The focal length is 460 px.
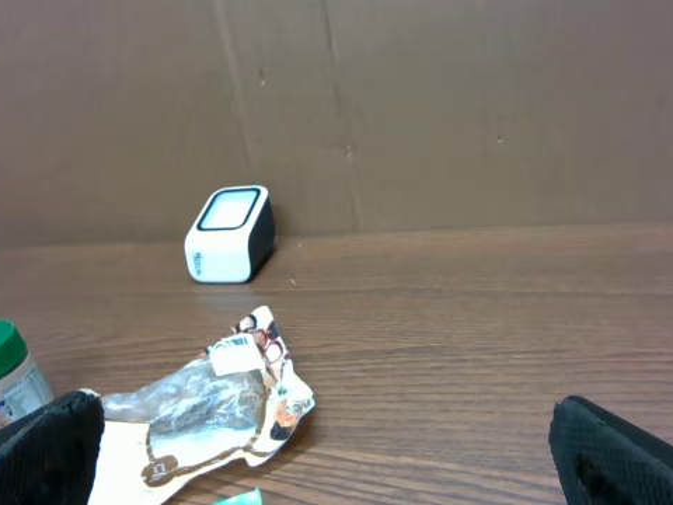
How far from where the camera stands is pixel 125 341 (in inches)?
19.17

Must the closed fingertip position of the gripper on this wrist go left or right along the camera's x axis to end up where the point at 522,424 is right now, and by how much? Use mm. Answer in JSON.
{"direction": "right", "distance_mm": 128}

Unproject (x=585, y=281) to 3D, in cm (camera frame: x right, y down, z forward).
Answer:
(25.1, 2.9, 45.6)

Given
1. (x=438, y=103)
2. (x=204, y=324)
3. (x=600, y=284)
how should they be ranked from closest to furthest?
(x=600, y=284), (x=204, y=324), (x=438, y=103)

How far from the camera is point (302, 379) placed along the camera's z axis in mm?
389

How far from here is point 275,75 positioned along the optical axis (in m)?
0.59

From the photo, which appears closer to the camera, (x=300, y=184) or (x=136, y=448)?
(x=136, y=448)

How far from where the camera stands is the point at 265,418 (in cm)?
33.2

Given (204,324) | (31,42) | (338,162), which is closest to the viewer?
(204,324)

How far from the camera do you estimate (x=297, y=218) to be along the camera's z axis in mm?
676

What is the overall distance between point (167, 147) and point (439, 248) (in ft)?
1.41

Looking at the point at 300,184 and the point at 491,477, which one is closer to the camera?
the point at 491,477

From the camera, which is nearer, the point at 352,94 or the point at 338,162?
the point at 352,94

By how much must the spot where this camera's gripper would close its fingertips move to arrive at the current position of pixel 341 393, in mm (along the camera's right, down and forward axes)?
(4, 79, 273)

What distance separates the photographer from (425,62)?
53.6 cm

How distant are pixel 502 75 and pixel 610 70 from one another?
11.2 centimetres

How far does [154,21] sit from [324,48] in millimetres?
240

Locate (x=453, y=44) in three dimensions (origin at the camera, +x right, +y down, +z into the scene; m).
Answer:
(0.135, -0.239, 0.519)

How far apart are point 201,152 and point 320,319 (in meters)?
0.35

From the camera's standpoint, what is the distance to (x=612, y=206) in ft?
1.80

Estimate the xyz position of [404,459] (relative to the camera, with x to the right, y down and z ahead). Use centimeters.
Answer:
(4.5, 13.8, 30.2)

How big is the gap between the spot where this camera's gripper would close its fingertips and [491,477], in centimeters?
23.3

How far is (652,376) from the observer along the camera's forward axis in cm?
33.0

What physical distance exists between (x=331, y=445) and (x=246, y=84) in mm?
474

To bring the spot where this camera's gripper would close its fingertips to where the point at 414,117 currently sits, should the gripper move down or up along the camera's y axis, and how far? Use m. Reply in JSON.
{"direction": "up", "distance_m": 0.203}

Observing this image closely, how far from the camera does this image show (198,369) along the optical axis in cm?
36.6

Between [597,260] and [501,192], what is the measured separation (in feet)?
0.47
